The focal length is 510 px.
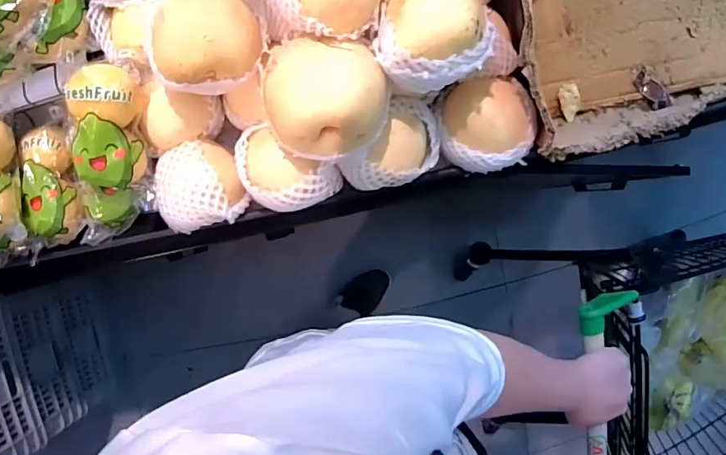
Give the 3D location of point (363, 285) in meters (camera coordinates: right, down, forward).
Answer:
(0.002, 0.170, 1.487)

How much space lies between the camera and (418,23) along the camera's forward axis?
0.373 meters

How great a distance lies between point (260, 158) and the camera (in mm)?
457

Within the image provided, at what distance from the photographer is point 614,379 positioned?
0.528 metres

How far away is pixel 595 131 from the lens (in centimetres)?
50.6

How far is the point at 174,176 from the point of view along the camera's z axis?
453mm

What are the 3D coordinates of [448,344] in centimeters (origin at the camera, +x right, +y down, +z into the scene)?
(5.9, 8.0, 33.8)

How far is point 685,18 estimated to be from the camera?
0.535 m

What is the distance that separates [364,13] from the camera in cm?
38.0

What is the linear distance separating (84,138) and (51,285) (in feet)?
3.695

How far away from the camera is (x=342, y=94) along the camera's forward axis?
374mm

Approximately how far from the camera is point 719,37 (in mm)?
546

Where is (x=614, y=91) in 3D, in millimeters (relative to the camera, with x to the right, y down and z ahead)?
(311, -159, 552)
